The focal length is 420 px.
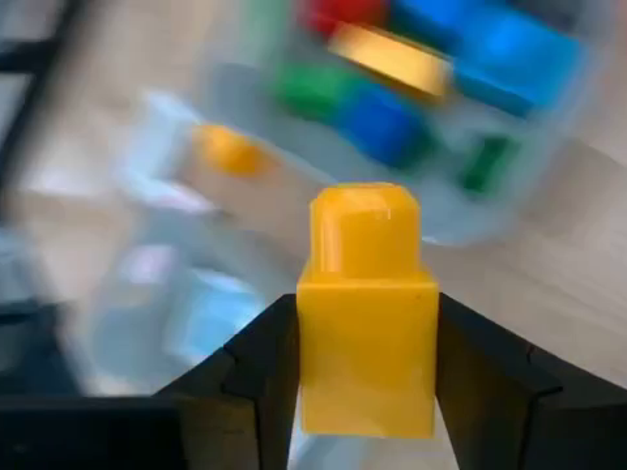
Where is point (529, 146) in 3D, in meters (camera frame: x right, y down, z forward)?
(0.116, -0.047, 0.224)

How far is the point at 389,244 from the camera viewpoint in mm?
94

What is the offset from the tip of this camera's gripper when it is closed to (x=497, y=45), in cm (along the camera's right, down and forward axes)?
(7.0, -10.4, 7.8)

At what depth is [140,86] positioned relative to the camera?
437mm

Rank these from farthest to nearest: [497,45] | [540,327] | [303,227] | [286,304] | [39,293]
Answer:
[39,293] > [303,227] > [540,327] > [497,45] > [286,304]

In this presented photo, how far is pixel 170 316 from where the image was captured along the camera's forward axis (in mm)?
340

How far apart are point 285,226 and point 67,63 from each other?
1.342 ft

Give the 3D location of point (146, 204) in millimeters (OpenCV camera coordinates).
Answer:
(-160, -29, 409)

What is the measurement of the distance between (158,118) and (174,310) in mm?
174

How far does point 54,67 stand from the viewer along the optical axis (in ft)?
1.704

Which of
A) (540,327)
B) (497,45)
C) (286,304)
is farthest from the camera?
(540,327)

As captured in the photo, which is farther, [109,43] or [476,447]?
[109,43]

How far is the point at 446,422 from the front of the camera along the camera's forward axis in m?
0.088

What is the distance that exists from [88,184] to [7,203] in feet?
0.666

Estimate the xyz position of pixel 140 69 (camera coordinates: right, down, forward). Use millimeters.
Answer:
(-180, -172, 441)

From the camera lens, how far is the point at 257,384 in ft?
0.202

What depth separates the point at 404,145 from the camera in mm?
233

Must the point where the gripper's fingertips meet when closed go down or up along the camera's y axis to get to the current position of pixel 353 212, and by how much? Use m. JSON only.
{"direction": "up", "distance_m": 0.024}

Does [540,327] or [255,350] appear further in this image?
[540,327]

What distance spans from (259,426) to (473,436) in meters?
0.041

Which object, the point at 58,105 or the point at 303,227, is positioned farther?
the point at 58,105

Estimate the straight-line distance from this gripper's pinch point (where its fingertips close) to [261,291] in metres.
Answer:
0.126

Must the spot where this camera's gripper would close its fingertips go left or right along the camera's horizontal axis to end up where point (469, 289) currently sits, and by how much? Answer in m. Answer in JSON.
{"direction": "right", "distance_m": 0.076}

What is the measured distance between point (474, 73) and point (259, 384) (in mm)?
200

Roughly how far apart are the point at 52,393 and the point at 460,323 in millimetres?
518

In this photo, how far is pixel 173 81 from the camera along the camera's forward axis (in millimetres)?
408

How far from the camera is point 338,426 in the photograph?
0.316 feet
